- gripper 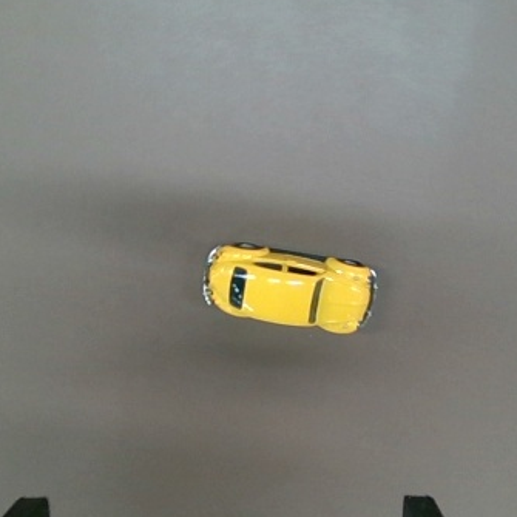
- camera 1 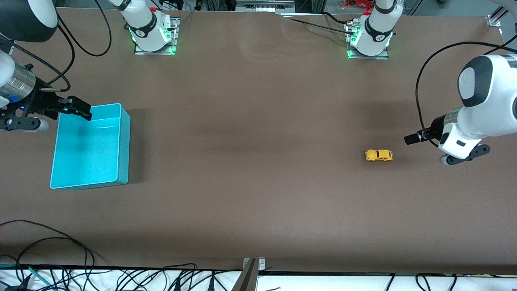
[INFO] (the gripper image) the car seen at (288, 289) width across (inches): 1.8
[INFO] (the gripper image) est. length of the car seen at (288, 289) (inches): 4.3
